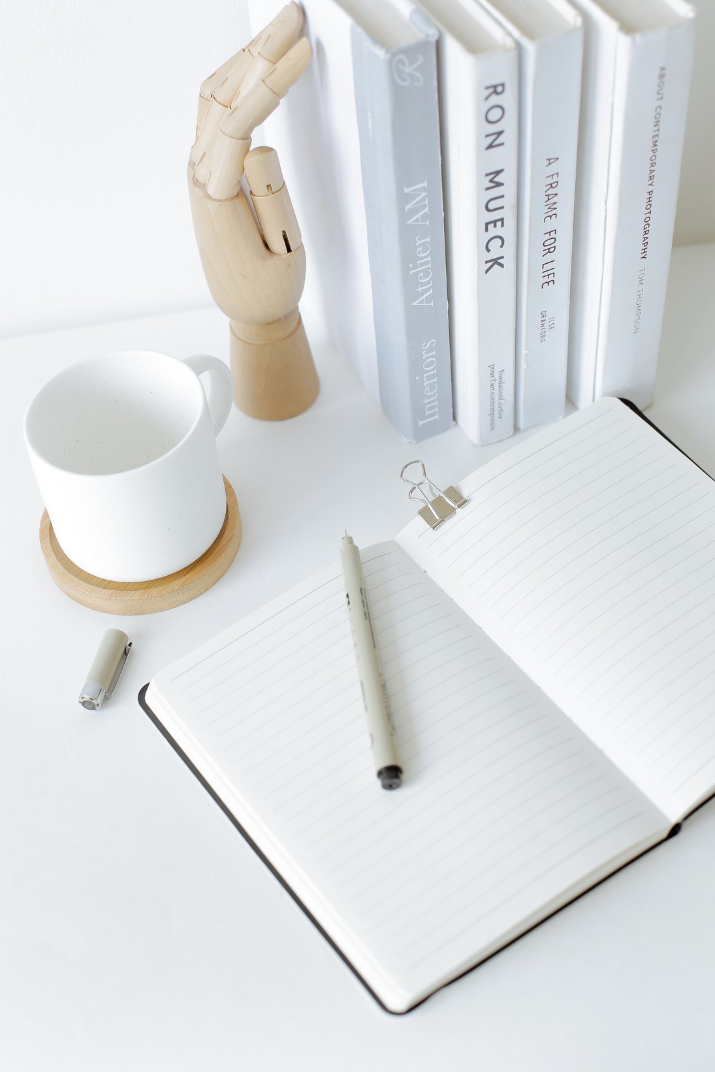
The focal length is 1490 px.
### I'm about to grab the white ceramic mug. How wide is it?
0.080 meters

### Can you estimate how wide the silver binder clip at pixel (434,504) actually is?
0.018 meters

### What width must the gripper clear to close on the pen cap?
0.012 meters

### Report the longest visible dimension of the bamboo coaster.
0.078 meters

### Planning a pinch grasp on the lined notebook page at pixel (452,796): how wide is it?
0.123 meters

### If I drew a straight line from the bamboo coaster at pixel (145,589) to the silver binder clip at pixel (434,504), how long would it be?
0.131 meters

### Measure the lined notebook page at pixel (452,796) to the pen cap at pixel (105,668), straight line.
0.163 meters

